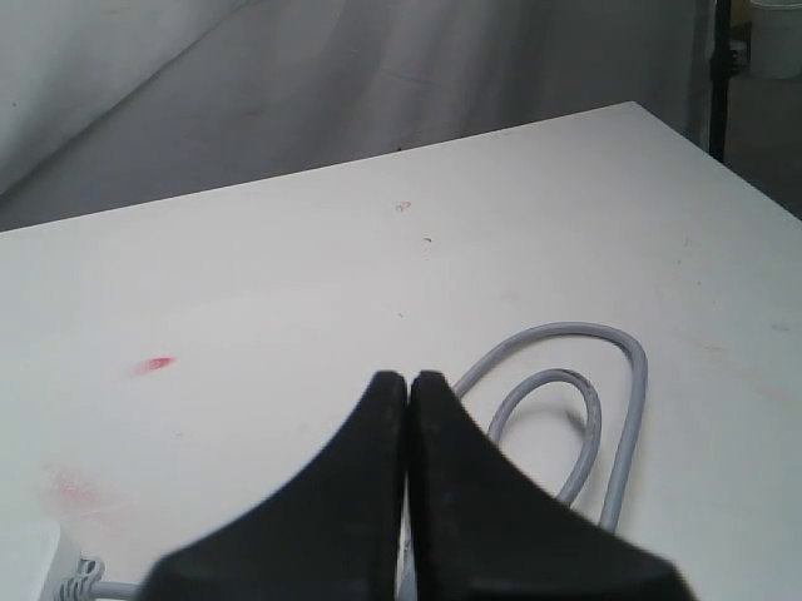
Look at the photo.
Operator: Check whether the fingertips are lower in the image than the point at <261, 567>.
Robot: No.
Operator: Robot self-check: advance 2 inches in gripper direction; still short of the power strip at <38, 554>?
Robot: Yes.
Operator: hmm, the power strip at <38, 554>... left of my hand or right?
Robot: Left.
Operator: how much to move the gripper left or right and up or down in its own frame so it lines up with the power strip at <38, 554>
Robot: 6.6 inches left and 5.9 inches down.
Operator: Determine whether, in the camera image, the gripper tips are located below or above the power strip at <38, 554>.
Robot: Above.
